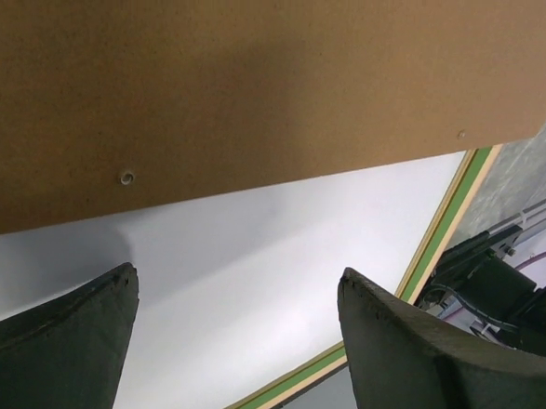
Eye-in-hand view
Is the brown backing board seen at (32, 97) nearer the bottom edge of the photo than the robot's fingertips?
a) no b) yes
a
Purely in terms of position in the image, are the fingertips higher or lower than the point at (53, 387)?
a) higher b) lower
a
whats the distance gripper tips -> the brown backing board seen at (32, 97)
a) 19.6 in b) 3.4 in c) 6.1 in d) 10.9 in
b
